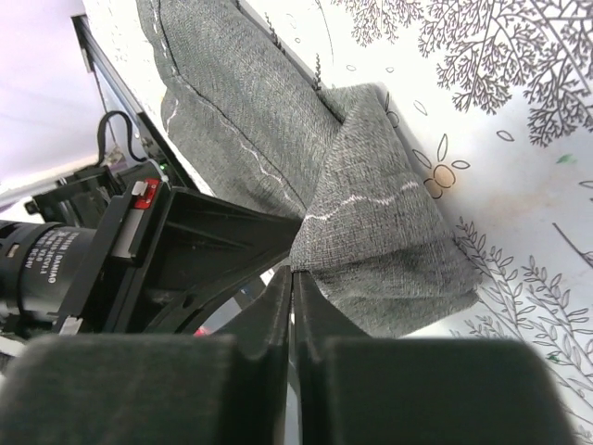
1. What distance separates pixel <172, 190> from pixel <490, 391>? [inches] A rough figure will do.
8
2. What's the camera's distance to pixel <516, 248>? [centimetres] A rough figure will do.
13
